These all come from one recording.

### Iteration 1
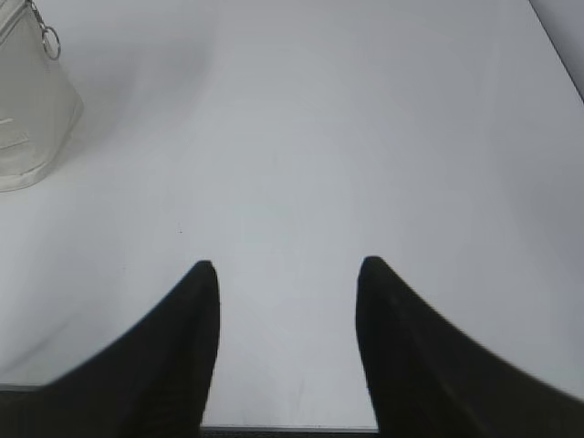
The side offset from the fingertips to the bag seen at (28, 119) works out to twenty-two centimetres left.

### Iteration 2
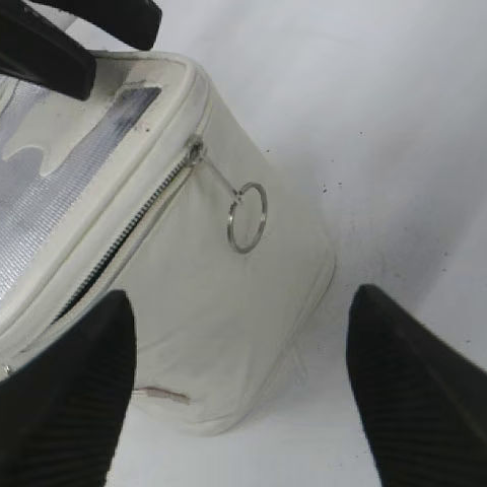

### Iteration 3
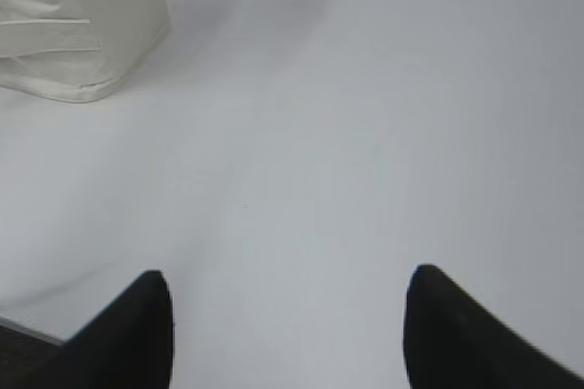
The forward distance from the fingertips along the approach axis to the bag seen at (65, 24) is thirty-one centimetres.
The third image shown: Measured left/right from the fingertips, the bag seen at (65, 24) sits fifteen centimetres left.
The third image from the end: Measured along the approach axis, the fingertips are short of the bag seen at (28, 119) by twenty-nine centimetres.
